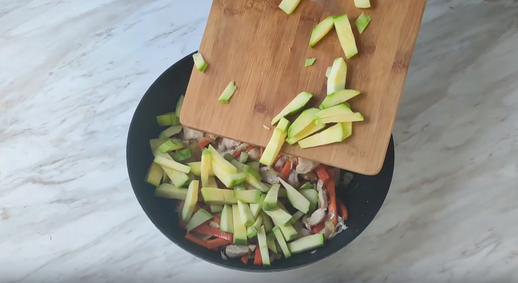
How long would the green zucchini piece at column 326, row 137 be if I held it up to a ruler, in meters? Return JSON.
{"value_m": 0.051}
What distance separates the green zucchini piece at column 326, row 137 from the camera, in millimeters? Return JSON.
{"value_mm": 561}
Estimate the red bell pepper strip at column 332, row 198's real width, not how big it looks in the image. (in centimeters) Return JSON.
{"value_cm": 0.8}
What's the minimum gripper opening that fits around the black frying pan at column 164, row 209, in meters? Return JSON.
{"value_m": 0.262}
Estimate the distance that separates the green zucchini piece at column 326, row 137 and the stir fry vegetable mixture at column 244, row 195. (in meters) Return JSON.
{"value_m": 0.111}
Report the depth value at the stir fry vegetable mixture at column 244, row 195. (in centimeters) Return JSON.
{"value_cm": 61.5}
